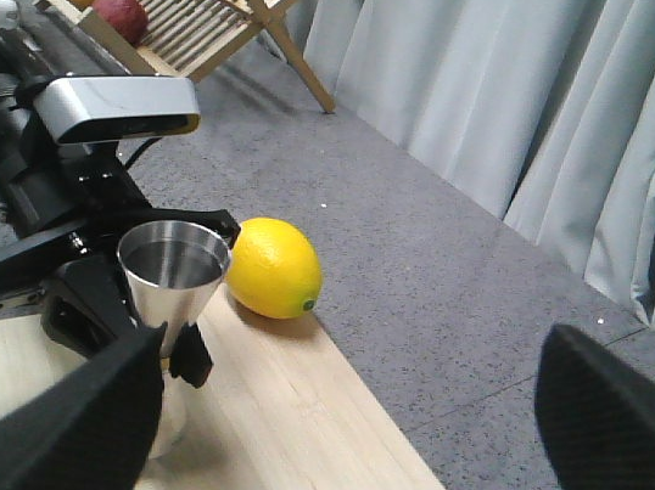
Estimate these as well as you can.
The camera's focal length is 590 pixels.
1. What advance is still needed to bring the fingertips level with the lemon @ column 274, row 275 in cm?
26.1
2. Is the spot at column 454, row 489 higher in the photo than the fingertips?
no
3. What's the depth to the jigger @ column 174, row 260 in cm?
26.8
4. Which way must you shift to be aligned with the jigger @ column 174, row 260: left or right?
left
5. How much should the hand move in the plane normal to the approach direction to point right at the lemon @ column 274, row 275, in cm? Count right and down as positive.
(-5.5, 11.4)
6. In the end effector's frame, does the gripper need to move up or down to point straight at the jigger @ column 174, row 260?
down
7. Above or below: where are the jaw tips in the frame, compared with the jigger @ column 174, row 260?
below
